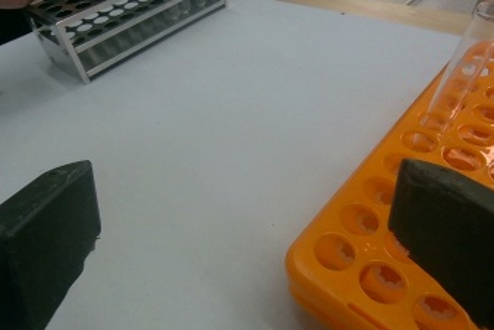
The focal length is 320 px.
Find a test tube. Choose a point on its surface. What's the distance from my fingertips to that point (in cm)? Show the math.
Where the fingertips would meet: pixel (245, 200), depth ≈ 11.2 cm
Test tube: pixel (453, 84), depth ≈ 16.5 cm
Ahead = object depth − fingertip depth = 16.5 − 11.2 = 5.3 cm
Right of the fingertips ≈ 11.3 cm
Down from the fingertips ≈ -5.6 cm
Straight-line distance = √(ahead² + right² + down²) = √(5.3² + 11.3² + (-5.6)²) = 13.7 cm
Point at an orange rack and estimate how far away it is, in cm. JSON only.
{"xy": [359, 285], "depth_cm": 13.5}
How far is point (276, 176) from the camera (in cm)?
24.5
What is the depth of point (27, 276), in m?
0.063
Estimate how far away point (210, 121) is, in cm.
29.9
